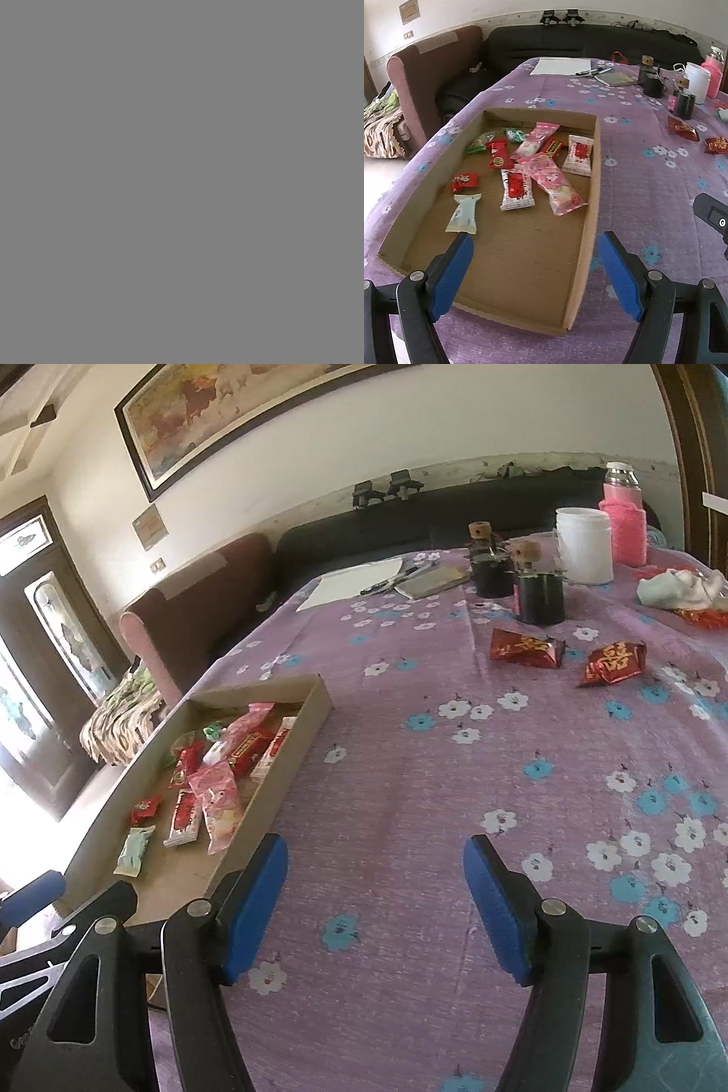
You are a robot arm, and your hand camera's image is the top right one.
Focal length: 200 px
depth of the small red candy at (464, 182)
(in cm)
24.4 centimetres.

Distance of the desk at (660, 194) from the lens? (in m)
0.238 metres.

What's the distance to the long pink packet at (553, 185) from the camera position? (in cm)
22.6 centimetres.

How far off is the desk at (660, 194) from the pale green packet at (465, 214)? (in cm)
24.1 centimetres.

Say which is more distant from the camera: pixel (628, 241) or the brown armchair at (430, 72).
The brown armchair at (430, 72).

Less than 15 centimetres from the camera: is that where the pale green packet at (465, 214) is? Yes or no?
No.

